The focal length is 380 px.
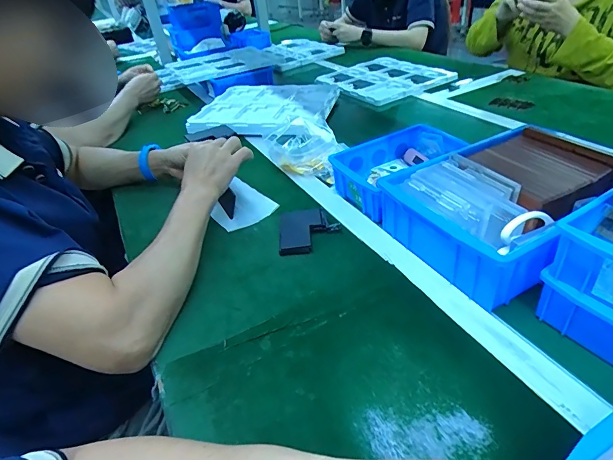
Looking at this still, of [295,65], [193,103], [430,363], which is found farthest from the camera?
[295,65]

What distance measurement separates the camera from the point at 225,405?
360mm

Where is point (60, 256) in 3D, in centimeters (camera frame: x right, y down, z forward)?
(-23.2, 2.5, 36.1)

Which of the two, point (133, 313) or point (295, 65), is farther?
point (295, 65)

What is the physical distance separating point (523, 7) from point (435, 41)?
28.02 inches

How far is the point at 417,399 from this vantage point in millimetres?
347

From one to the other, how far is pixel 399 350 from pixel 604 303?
0.185m

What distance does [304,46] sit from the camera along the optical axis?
5.421ft

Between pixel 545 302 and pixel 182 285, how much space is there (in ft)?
1.289

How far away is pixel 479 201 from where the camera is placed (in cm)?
46.3

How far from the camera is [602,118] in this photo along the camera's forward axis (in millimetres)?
792

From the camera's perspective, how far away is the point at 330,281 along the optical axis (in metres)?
0.476

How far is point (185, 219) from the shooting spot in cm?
47.9

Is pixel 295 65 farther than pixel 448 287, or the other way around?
pixel 295 65

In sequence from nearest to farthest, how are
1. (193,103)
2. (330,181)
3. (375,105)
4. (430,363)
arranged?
(430,363) → (330,181) → (375,105) → (193,103)

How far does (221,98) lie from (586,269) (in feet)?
3.153

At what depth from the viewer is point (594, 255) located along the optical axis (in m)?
0.324

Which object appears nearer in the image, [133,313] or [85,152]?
[133,313]

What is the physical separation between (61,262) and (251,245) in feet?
0.808

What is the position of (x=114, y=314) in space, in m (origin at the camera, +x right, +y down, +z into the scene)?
(-0.190, 0.084, 0.379)

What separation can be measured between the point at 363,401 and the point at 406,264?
0.643 feet

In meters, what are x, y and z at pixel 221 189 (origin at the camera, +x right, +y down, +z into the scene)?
(-0.124, -0.059, 0.561)

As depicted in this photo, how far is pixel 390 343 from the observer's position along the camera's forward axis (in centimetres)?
39.6
